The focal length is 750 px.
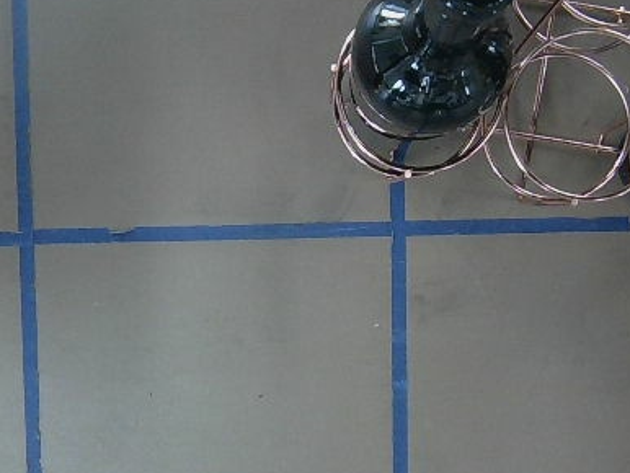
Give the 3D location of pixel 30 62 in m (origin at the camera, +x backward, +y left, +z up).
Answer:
(-0.495, 0.184, 0.113)

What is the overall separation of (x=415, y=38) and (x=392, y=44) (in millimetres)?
16

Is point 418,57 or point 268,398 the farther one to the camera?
point 268,398

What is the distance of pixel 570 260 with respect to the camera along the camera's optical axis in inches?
19.27

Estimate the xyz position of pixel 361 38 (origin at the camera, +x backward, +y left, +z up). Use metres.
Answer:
(-0.329, -0.020, 0.087)

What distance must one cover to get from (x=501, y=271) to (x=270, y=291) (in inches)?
6.01

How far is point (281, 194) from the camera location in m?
0.494

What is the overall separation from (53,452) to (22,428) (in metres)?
0.026

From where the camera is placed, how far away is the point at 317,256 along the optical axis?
495mm

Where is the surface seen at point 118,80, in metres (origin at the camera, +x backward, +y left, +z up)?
(-0.494, 0.127, 0.101)

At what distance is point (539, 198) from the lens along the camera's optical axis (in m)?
0.431

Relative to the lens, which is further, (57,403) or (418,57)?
(57,403)

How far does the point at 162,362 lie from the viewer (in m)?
0.501

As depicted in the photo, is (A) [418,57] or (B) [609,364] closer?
(A) [418,57]

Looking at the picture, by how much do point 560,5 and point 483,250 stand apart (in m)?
0.164

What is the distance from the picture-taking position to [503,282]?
0.492 meters

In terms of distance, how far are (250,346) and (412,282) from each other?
0.115 meters

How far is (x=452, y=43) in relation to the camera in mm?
279

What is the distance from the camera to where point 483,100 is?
12.78 inches

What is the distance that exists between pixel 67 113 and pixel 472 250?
0.914ft

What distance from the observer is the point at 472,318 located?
493 millimetres
